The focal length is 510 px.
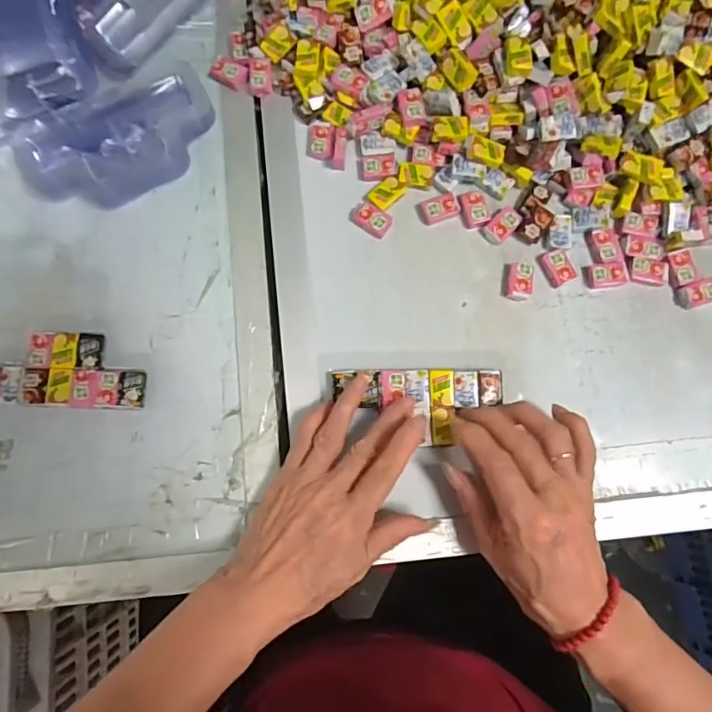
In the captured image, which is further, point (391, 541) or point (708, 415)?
point (708, 415)

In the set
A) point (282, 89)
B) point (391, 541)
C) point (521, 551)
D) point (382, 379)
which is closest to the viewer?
point (521, 551)

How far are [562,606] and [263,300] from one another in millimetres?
272

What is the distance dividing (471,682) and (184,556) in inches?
8.33

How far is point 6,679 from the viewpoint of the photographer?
17.35 inches

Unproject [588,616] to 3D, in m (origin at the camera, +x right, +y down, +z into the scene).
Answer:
(0.130, 0.146, 0.284)

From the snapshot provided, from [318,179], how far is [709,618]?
1042 mm

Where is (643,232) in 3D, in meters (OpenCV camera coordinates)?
(0.211, -0.091, 0.378)

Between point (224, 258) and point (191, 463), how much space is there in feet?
0.496

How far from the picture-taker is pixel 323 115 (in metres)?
0.393

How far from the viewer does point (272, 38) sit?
0.389 m

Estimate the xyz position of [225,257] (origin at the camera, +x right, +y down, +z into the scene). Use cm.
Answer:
(-9.7, -7.4, 38.1)

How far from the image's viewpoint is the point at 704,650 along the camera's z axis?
928mm

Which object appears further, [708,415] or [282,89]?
[282,89]

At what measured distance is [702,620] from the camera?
931 millimetres

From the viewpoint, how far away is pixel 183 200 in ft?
1.282

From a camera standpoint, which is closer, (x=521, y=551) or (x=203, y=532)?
(x=521, y=551)

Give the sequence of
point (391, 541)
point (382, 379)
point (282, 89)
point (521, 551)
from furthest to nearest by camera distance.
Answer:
point (282, 89) > point (382, 379) > point (391, 541) > point (521, 551)

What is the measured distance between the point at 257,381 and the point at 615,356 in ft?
0.838

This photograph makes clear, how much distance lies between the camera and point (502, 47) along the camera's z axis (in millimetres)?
368

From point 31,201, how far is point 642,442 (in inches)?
18.89

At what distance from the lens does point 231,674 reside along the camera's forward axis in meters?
0.278

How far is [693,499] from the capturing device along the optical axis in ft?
1.136
